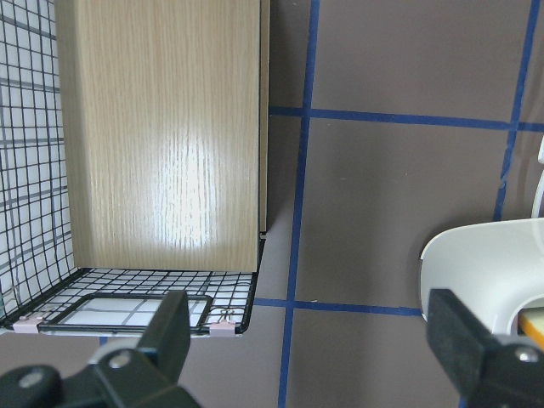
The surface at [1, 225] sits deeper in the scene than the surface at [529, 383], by 26.9 centimeters.
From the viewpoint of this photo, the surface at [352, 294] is 48.7 centimeters away.
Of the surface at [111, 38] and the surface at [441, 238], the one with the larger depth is the surface at [441, 238].
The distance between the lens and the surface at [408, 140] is 46.5 centimeters.
